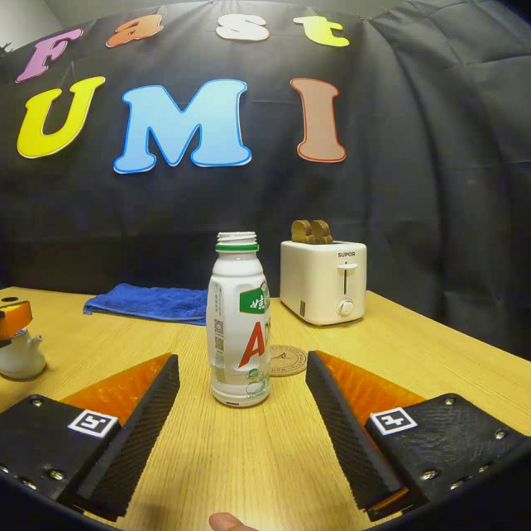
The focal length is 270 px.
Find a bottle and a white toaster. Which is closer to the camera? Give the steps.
Bottle: pixel (237, 292), depth ~ 22.4 cm
White toaster: pixel (322, 269), depth ~ 43.4 cm
Compare the depths: 22.4 < 43.4
Closer: bottle
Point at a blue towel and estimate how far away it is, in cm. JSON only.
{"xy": [171, 304], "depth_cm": 50.5}
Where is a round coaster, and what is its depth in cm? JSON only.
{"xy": [285, 356], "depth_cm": 34.5}
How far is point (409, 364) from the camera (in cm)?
27.6
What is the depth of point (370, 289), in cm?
70.3
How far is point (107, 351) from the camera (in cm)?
33.1
